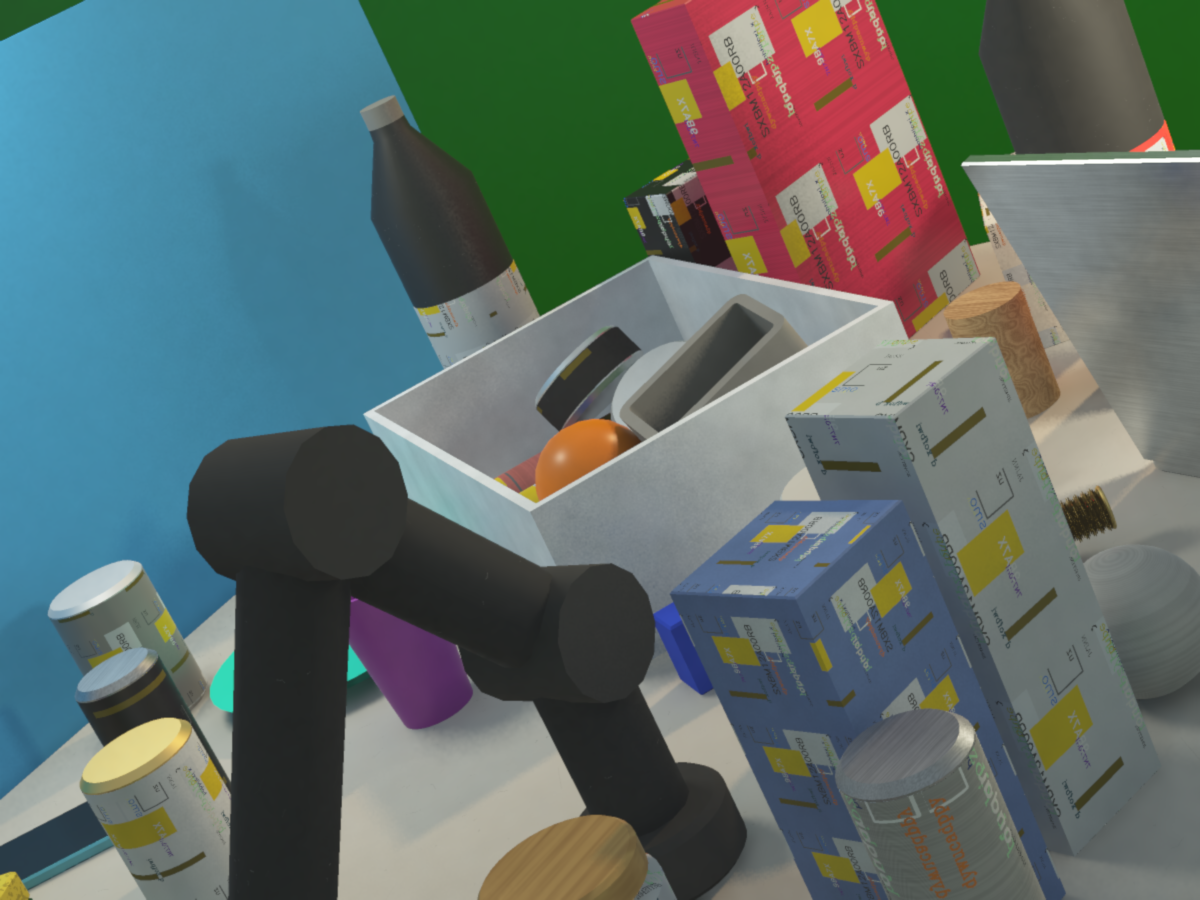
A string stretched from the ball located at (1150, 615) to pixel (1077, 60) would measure 39.1 cm.
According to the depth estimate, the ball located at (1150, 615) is 88.4 cm from the camera.
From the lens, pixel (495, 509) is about 122.9 cm away.
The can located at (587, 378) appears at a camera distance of 140.9 cm.
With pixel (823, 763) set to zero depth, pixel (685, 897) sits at 16.4 cm.
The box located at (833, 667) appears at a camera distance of 73.2 cm.
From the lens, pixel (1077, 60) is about 113.7 cm away.
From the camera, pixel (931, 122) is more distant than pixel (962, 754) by 280.7 cm.
